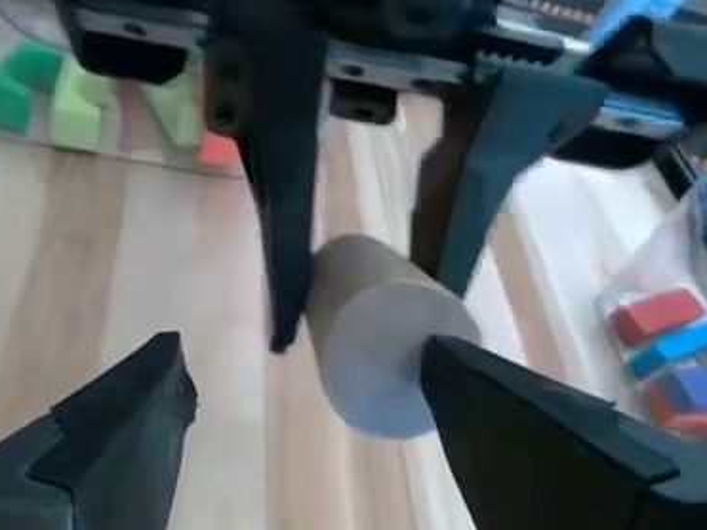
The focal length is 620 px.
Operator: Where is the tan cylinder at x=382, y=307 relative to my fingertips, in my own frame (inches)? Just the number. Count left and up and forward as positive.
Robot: [-0.5, 0.1, 0.5]
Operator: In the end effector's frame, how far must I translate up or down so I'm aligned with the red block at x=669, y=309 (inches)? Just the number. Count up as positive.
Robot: -5.4
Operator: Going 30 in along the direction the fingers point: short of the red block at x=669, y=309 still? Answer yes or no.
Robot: no
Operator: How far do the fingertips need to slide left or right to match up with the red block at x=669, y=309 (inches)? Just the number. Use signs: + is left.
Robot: -10.9
